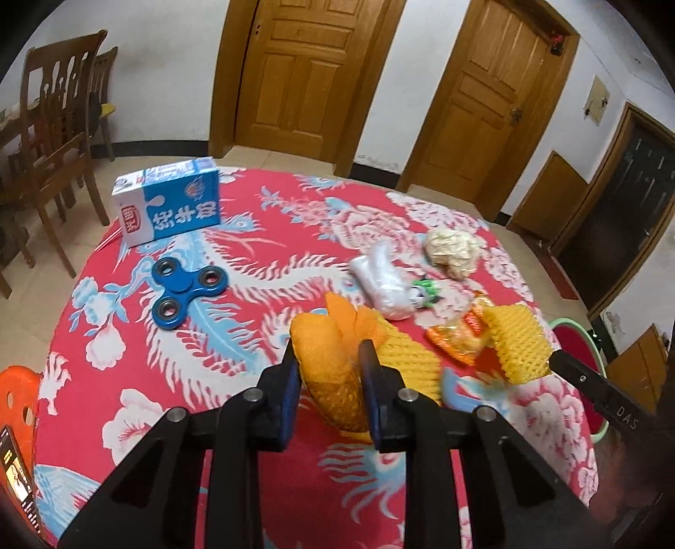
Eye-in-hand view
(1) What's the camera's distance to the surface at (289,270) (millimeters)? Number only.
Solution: 232
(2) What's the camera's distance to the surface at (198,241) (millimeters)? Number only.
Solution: 227
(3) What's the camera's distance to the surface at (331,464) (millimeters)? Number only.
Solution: 131
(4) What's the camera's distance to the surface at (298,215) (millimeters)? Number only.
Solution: 292
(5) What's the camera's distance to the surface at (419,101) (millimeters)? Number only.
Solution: 1264
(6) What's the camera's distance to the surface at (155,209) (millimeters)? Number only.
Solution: 194
